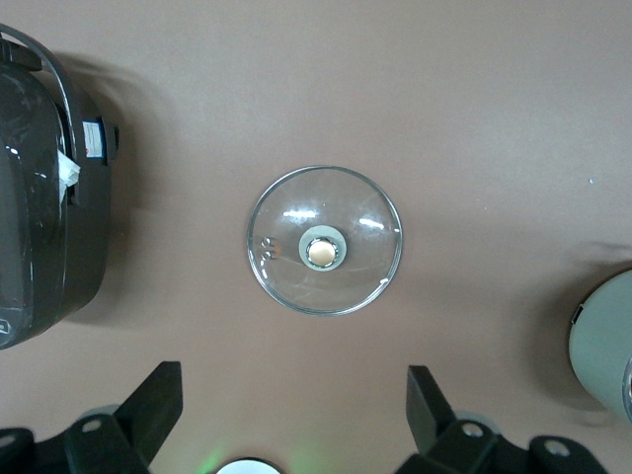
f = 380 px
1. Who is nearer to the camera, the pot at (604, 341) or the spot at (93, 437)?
Looks like the spot at (93, 437).
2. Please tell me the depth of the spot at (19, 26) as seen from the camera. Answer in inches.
21.5 in from the camera.
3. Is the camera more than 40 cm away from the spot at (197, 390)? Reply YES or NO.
YES
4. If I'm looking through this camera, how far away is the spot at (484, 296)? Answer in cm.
61.7 cm or so.
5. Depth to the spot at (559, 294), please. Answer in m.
The spot at (559, 294) sits about 0.613 m away.
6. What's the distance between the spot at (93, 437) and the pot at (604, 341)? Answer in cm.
That's roughly 64.2 cm.
